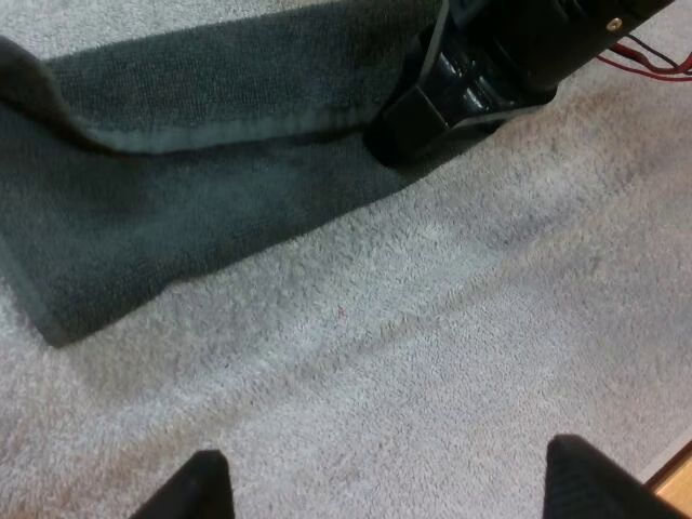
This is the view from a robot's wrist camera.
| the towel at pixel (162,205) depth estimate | 291 mm |
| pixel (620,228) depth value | 390 mm |
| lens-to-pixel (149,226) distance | 285 mm |
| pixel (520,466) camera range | 332 mm |
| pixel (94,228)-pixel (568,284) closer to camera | pixel (94,228) |
